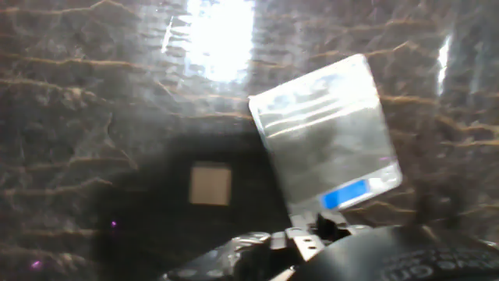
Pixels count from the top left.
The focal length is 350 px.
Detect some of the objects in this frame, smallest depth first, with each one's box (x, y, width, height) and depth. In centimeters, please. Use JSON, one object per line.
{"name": "silver digital pocket scale", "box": [250, 55, 152, 166], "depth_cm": 37.4}
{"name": "beige square block", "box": [189, 162, 43, 43], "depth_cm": 37.4}

